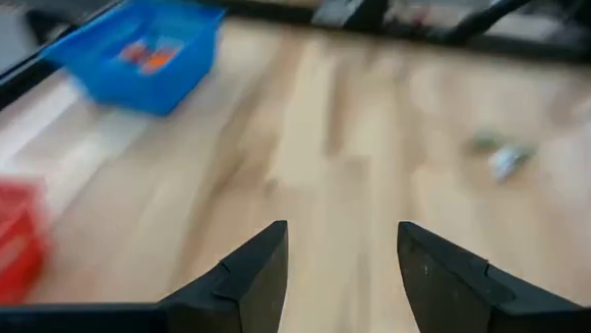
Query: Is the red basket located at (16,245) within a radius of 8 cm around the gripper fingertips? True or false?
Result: False
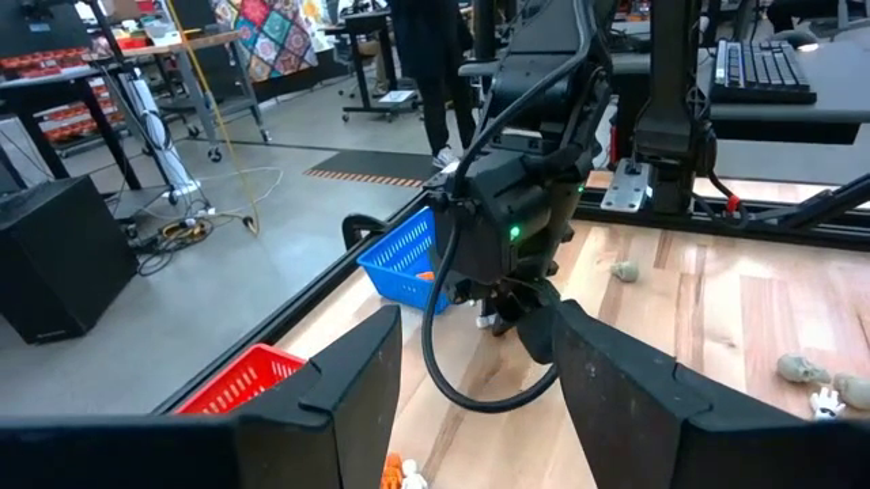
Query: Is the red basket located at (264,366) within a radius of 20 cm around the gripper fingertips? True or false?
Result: False
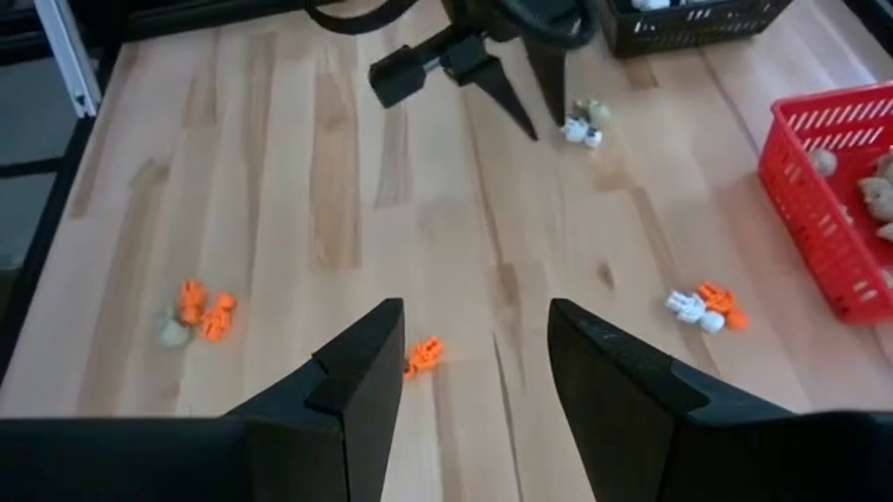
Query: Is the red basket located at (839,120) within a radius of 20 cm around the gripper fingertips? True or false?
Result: False
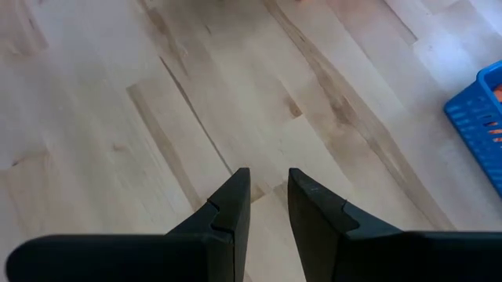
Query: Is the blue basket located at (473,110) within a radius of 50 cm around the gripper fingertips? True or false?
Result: True
